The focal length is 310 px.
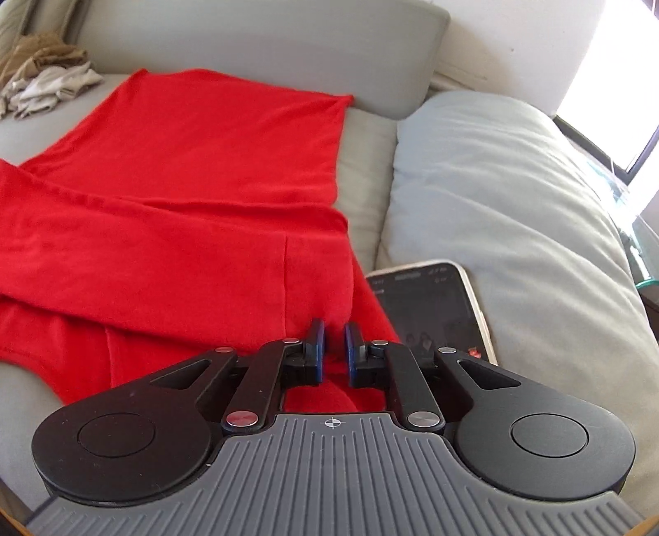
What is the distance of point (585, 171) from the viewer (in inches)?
13.54

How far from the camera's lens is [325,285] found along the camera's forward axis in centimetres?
18.6

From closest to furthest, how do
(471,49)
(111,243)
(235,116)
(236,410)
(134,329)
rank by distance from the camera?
(236,410)
(134,329)
(111,243)
(235,116)
(471,49)

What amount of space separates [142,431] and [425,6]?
0.64 meters

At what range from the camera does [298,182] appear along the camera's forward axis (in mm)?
285

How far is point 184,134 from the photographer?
1.030 ft

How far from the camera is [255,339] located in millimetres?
156

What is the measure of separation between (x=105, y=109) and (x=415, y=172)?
0.45 meters

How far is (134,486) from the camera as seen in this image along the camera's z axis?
3.3cm

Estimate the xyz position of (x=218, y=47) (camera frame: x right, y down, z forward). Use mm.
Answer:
(-222, -403, 445)

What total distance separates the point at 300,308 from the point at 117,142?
313 millimetres

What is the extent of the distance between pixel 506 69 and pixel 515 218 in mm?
537

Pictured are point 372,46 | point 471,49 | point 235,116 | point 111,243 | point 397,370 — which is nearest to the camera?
point 397,370

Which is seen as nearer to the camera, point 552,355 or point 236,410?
point 236,410

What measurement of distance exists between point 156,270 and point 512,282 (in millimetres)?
242

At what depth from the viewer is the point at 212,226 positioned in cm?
19.9

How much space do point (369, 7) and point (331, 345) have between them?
556 mm

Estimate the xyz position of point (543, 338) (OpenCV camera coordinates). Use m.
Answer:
(0.136, 0.050, 0.165)

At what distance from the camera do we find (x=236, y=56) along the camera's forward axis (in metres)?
0.45

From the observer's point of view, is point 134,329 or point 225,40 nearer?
point 134,329

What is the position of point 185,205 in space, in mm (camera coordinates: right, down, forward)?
(-118, -44, 217)

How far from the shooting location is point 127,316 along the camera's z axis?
141 mm

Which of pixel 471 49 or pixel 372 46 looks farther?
pixel 471 49
